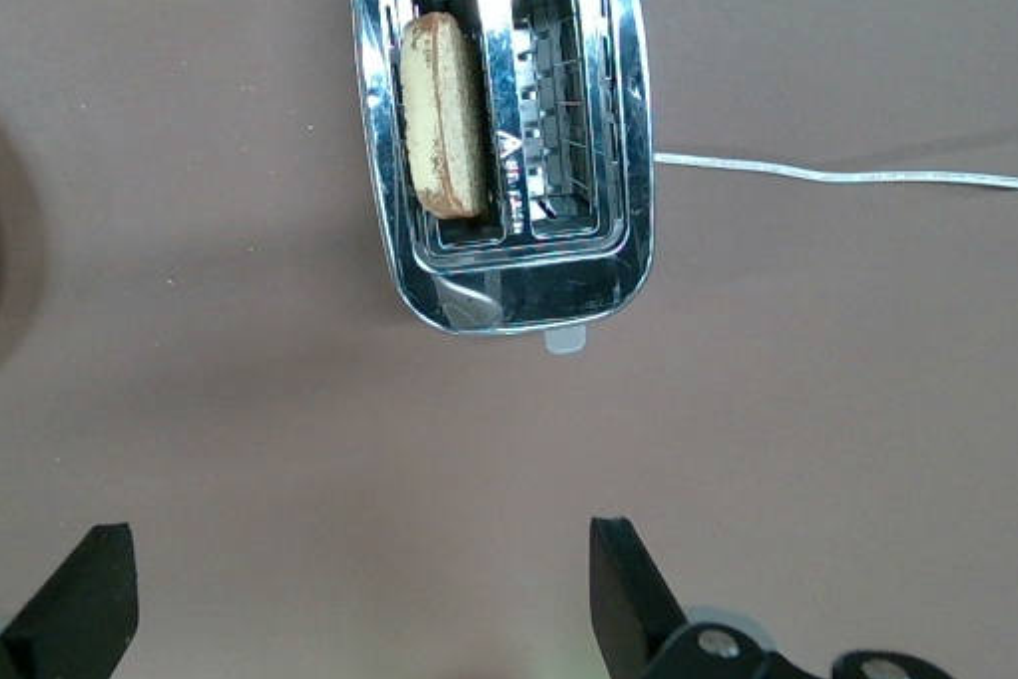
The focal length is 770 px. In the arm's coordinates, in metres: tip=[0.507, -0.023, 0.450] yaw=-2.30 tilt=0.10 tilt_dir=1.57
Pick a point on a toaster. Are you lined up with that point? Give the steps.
Toaster: at (503, 102)
Spot straight below the gripper: (427, 270)
Gap right in the picture ≈ 0.042 m
Gap up in the picture ≈ 0.093 m
Picture right, in the arm's axes = (cos(yaw), sin(yaw)) = (cos(-2.30), sin(-2.30)) = (-0.666, -0.746)
Picture up, in the arm's axes = (-sin(yaw), cos(yaw)) = (0.746, -0.666)
Move = gap right · picture right + gap up · picture up = 0.042 · (-0.666, -0.746) + 0.093 · (0.746, -0.666) = (0.041, -0.093) m
Goal = tip + move = (0.507, -0.023) + (0.041, -0.093) = (0.548, -0.116) m
Distance to move = √(0.041² + (-0.093)²) = 0.102 m
Lined up (within 0.02 m)? 0.102 ≥ 0.02, so no
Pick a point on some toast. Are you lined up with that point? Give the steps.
Toast: at (445, 114)
Spot straight below the gripper: (427, 270)
Gap right in the picture ≈ 0.011 m
Gap up in the picture ≈ 0.086 m
Picture right, in the arm's axes = (cos(yaw), sin(yaw)) = (cos(-2.30), sin(-2.30)) = (-0.666, -0.746)
Picture up, in the arm's axes = (-sin(yaw), cos(yaw)) = (0.746, -0.666)
Move = gap right · picture right + gap up · picture up = 0.011 · (-0.666, -0.746) + 0.086 · (0.746, -0.666) = (0.057, -0.065) m
Goal = tip + move = (0.507, -0.023) + (0.057, -0.065) = (0.564, -0.088) m
Distance to move = √(0.057² + (-0.065)²) = 0.086 m
Lined up (within 0.02 m)? 0.086 ≥ 0.02, so no
